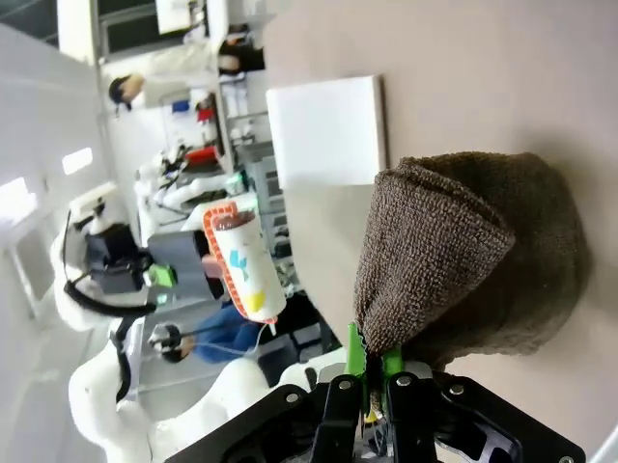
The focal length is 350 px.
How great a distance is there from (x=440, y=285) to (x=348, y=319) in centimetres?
48.1

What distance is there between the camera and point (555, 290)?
0.14m

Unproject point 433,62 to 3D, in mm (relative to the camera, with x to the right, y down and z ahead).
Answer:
(97, -135, 228)

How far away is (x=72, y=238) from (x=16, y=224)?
8.266 feet

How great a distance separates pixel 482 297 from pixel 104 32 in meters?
6.49

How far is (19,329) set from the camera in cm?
180.7

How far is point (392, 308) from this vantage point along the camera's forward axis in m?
0.11

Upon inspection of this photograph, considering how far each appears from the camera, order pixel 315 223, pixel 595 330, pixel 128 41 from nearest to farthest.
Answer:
pixel 595 330, pixel 315 223, pixel 128 41

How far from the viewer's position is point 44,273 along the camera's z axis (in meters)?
2.39

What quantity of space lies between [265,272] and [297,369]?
0.50 m

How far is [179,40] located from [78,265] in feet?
19.00

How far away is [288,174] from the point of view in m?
0.36

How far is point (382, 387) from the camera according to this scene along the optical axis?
10.8 centimetres

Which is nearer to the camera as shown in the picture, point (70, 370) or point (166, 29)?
point (70, 370)

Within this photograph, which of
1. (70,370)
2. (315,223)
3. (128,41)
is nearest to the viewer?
(315,223)

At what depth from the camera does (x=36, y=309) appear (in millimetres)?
2103

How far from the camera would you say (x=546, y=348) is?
183 millimetres

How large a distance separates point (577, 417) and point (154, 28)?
255.69 inches

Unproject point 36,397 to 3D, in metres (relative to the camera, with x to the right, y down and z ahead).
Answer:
(-1.799, 1.050, 1.708)

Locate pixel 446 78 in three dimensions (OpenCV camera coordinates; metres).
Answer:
(0.103, -0.117, 0.220)

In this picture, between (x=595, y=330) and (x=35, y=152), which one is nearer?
(x=595, y=330)

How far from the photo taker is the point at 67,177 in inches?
126.20

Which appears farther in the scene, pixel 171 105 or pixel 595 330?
pixel 171 105
